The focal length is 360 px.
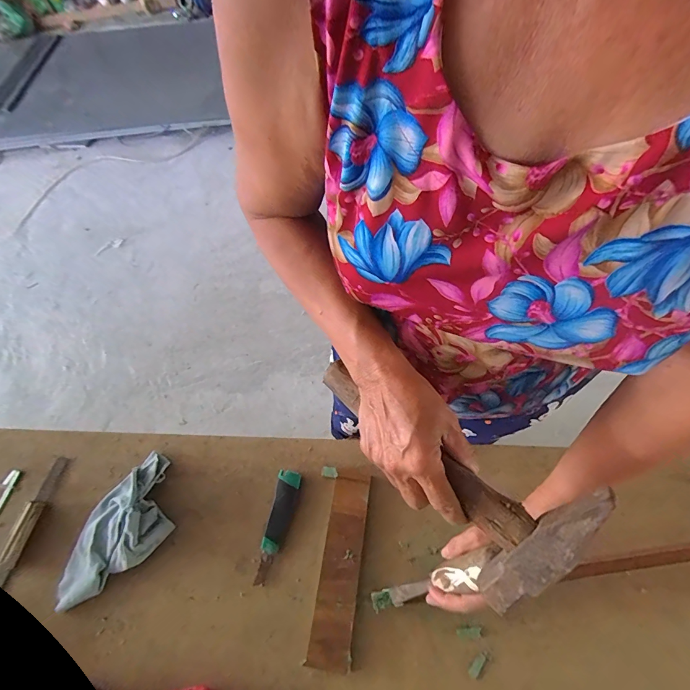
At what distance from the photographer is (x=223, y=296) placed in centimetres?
151.2

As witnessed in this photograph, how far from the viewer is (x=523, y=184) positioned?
179 mm

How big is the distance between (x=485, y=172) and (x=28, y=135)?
2478mm

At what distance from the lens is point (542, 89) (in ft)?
0.521

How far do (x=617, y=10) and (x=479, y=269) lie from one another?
0.387 feet

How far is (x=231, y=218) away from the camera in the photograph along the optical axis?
5.589 ft

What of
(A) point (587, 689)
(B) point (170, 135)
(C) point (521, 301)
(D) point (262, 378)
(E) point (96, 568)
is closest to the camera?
(C) point (521, 301)

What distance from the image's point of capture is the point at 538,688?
18.35 inches

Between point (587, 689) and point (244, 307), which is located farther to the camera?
point (244, 307)

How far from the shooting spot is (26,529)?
1.889 feet

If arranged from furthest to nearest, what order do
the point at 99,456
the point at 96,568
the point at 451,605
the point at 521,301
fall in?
1. the point at 99,456
2. the point at 96,568
3. the point at 451,605
4. the point at 521,301

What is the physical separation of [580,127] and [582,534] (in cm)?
25.5

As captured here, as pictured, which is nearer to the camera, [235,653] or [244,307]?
[235,653]

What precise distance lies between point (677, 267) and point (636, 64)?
100 mm

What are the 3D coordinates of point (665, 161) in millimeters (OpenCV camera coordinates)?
(137, -78, 155)

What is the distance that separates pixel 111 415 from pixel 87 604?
81.4 centimetres

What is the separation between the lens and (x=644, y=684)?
45.8cm

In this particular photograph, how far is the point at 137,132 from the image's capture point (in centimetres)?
195.3

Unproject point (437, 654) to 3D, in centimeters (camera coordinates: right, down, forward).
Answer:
(12.8, 42.7, 49.9)

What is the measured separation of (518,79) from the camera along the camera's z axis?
15.9 centimetres

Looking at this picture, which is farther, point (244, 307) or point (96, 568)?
point (244, 307)

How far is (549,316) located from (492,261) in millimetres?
53

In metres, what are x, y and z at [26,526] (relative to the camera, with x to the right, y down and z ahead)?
(-0.507, 0.289, 0.577)
